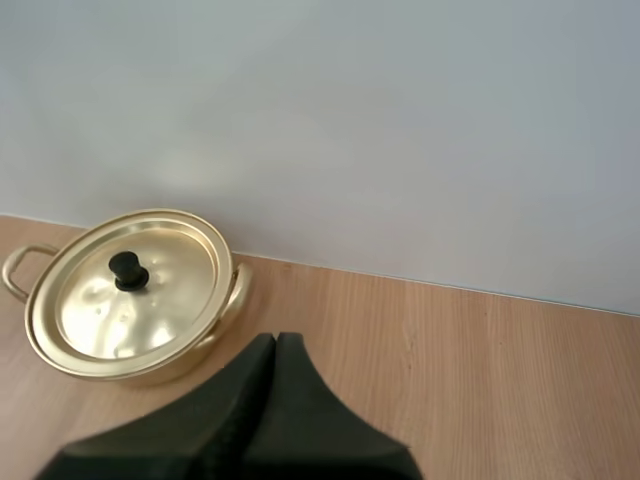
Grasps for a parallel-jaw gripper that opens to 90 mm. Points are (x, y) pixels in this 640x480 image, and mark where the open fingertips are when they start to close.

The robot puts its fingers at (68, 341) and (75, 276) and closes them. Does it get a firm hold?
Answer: No

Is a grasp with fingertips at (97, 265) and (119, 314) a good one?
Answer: No

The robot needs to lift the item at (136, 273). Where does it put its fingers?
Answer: [[106, 294], [156, 262]]

